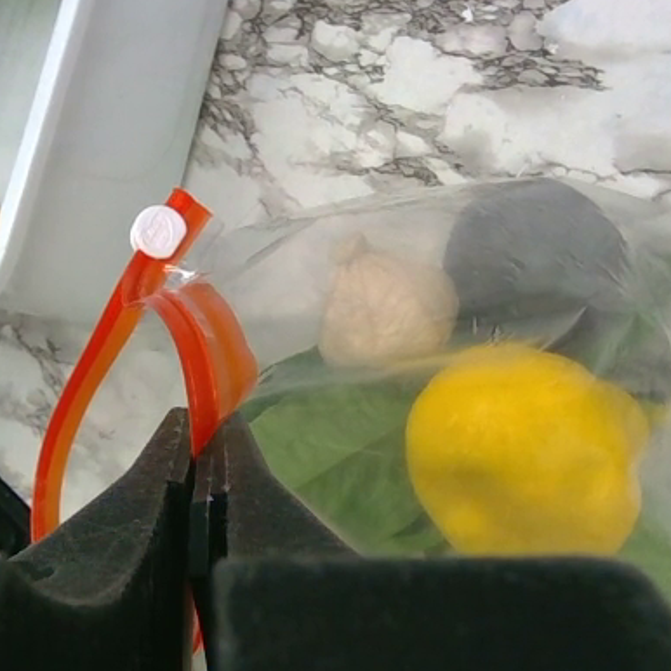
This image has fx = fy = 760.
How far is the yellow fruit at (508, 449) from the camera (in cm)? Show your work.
Real size: about 7.0 cm
Edges: (407, 449), (642, 449)
Size in pixels = 642 - 407 = 235 px
Depth = focal length * real size / size in pixels = 760 * 7.0 / 235 = 22.6 cm
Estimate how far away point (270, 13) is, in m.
0.50
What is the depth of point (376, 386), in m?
0.27
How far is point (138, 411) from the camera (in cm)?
48.6
